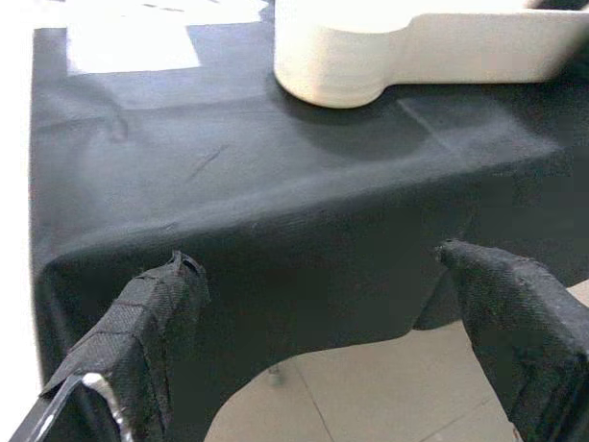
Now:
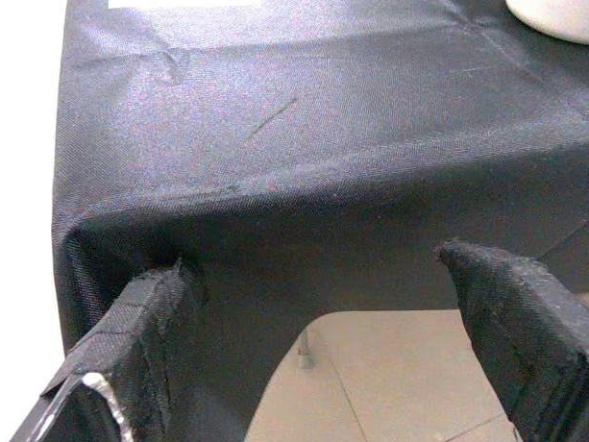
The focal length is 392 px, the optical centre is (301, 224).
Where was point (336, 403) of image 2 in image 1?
[307, 415]
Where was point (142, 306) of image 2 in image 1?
on the gripper
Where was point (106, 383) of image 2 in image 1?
on the gripper
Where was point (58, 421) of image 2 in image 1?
on the gripper
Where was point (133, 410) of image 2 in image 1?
on the gripper
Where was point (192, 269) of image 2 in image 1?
on the gripper
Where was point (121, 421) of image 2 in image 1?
on the gripper
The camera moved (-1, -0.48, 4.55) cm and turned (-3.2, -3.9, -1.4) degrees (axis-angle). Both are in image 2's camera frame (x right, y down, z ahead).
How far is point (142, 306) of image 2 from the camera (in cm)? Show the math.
In image 1: it moves with the camera, so can't triangulate
Estimated depth: about 7.4 cm
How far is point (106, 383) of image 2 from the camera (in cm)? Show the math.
In image 1: it moves with the camera, so can't triangulate
Estimated depth: about 5.8 cm
